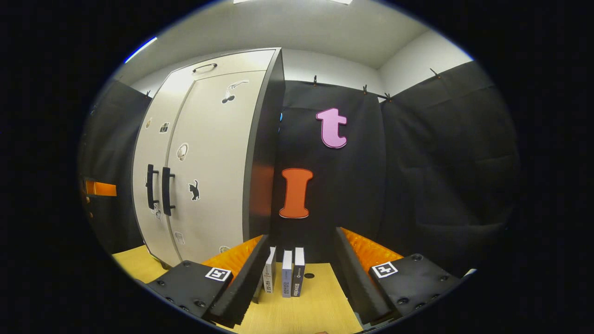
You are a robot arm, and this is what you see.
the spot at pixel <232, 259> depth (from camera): 0.088 metres
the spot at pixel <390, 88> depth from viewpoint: 1.152 metres
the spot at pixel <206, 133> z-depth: 0.325 metres
